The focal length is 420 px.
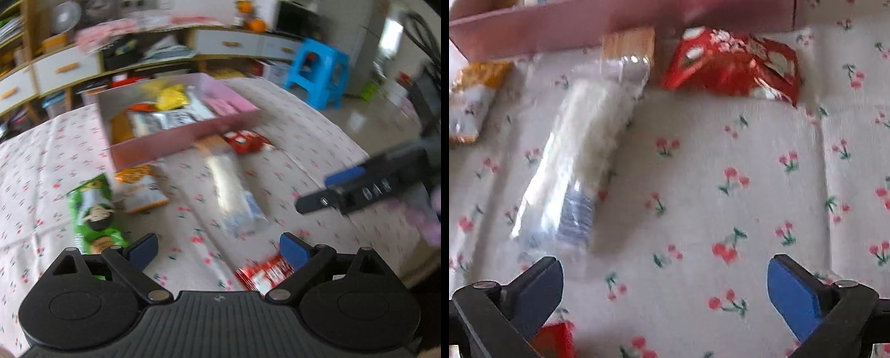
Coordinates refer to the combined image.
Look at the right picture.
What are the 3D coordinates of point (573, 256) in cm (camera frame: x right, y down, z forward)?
(-5.0, 4.0, 21.4)

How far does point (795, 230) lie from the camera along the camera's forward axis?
19.7 cm

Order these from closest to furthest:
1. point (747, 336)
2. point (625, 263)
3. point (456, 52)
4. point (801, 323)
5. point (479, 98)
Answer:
point (801, 323) < point (747, 336) < point (625, 263) < point (479, 98) < point (456, 52)

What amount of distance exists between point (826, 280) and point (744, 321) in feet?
0.14

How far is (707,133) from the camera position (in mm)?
233

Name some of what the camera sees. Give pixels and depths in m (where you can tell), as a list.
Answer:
- pink box [618, 14]: 0.256 m
- red bag [733, 65]: 0.227 m
- long clear sleeve [578, 156]
- small orange-and-white packet [468, 102]: 0.264 m

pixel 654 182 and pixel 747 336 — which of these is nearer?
pixel 747 336

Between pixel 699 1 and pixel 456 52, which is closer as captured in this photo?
pixel 699 1

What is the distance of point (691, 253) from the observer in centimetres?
20.2

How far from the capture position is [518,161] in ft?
0.82

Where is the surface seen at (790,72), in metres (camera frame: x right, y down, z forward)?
(0.070, -0.061, 0.233)

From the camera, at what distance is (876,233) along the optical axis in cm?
18.7

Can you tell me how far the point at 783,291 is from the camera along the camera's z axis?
11.7 cm

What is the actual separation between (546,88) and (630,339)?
0.570 ft

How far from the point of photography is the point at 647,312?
193 millimetres

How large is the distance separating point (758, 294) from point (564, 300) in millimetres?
95

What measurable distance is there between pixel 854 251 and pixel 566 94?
18.0cm

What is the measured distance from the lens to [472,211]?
0.24 metres
